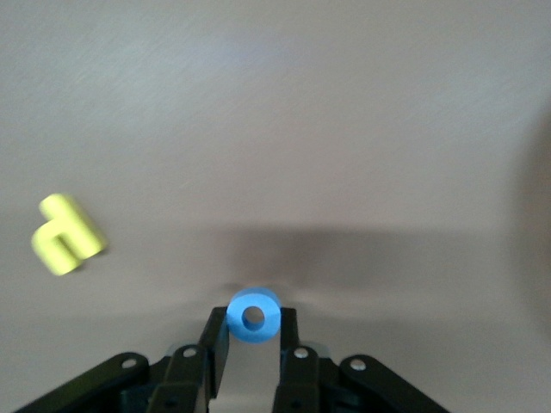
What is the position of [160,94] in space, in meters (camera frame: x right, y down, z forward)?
(-0.056, -0.055, 0.159)

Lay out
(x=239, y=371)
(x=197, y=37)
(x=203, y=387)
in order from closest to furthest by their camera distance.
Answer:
(x=203, y=387)
(x=197, y=37)
(x=239, y=371)

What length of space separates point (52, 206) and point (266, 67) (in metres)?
0.120

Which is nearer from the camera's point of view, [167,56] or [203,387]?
[203,387]

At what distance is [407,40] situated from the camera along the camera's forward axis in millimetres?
163

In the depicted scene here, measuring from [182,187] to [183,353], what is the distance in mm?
80

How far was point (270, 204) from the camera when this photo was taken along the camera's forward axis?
16.9 cm

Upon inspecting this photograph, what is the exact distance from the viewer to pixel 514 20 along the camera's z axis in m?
0.165

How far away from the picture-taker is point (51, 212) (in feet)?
0.507

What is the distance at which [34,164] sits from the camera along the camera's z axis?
16.0cm

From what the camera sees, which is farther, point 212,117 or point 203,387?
point 212,117

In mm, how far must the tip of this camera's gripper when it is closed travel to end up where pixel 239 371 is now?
34

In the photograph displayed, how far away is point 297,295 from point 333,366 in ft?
0.199

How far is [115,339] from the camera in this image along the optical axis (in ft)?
0.567

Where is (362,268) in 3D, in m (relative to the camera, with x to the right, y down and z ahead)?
(0.045, 0.032, 0.176)

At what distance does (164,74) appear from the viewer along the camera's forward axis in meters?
0.158

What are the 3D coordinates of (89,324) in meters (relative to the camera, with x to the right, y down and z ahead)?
(-0.098, 0.061, 0.171)

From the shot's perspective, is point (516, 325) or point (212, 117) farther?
point (516, 325)

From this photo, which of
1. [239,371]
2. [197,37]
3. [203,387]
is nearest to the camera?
[203,387]

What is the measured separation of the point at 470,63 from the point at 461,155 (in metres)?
0.046

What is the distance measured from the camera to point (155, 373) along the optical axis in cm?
11.3

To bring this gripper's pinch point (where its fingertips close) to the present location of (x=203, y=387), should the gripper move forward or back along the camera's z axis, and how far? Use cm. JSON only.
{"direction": "back", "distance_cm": 6.0}

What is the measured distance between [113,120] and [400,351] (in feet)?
0.633

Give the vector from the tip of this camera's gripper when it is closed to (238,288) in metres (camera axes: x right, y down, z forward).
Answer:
(-0.010, -0.018, 0.009)

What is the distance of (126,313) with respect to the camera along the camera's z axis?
17.1 centimetres

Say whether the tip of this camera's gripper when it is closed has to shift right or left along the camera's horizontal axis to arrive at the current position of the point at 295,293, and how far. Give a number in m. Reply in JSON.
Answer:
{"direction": "right", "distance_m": 0.020}
